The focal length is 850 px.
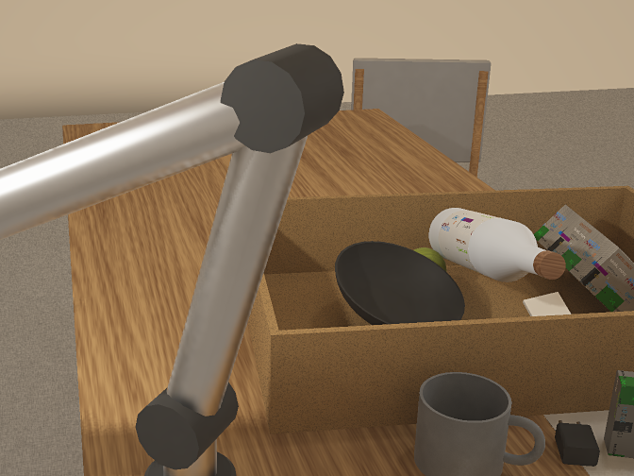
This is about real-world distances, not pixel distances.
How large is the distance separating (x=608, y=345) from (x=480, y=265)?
186 mm

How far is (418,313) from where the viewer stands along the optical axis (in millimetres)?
1139

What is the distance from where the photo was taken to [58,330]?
272.7cm

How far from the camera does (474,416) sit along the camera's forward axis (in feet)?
2.960

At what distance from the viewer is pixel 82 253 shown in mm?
1327

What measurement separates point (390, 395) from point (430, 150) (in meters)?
1.054

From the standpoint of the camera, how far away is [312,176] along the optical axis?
5.598 feet

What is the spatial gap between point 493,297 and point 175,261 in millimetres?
482

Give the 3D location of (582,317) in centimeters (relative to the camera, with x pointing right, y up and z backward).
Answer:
(28.2, -8.5, -91.7)

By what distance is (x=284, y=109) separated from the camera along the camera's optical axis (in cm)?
58.0

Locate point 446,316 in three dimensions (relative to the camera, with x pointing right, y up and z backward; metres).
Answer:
(0.169, -0.103, -1.121)

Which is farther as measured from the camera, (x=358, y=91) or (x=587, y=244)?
(x=358, y=91)

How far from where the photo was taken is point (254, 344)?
1.052m

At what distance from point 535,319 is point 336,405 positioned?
0.229 metres

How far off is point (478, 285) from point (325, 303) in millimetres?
236

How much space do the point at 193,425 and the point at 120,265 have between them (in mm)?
609

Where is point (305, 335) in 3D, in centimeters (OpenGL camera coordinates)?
(-1.2, -10.0, -86.8)

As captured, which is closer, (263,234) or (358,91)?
(263,234)

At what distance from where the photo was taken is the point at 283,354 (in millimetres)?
872

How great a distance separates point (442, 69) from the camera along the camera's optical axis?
103.42 inches

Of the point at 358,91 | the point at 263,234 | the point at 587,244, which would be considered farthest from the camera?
the point at 358,91

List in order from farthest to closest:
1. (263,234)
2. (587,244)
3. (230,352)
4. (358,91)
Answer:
(358,91) → (587,244) → (230,352) → (263,234)
